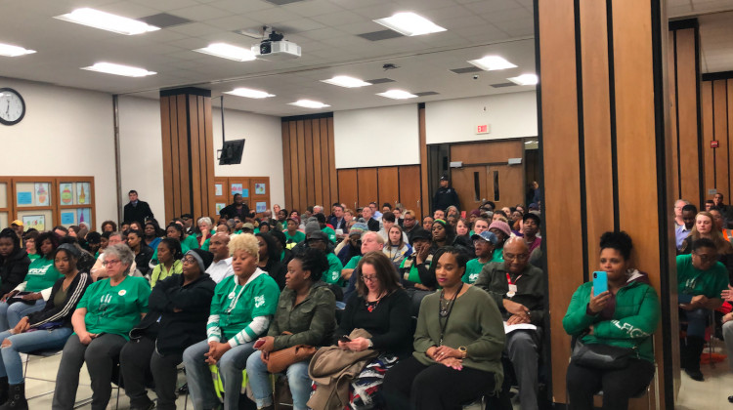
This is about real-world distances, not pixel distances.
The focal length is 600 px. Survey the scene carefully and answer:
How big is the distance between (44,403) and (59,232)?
4.46 m

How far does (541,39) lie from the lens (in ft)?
13.0

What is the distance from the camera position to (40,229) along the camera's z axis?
39.6 feet

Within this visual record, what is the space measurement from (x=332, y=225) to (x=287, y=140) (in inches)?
228

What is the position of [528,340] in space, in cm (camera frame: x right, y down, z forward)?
(105, 88, 393)

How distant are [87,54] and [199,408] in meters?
7.63

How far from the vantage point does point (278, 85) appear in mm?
13344

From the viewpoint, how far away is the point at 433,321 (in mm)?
3686

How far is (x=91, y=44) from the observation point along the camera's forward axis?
9.26 m

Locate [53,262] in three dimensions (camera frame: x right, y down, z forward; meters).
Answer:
(-3.17, 0.58, 6.11)

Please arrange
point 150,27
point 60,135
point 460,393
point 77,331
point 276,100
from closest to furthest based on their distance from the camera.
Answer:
point 460,393 → point 77,331 → point 150,27 → point 60,135 → point 276,100

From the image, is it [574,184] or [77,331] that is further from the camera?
[77,331]

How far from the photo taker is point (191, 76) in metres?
12.0

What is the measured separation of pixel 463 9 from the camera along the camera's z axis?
8.24 m

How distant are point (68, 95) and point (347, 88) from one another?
596 cm

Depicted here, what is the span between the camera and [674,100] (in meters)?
9.32

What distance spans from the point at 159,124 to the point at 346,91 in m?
4.72

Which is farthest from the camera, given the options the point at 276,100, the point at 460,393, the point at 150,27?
the point at 276,100

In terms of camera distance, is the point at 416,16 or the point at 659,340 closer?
the point at 659,340

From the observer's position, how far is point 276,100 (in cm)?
1540

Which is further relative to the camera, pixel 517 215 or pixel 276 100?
pixel 276 100

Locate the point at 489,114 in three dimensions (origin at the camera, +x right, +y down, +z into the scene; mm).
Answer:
(3204, -2361, 15758)

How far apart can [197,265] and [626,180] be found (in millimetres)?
3095
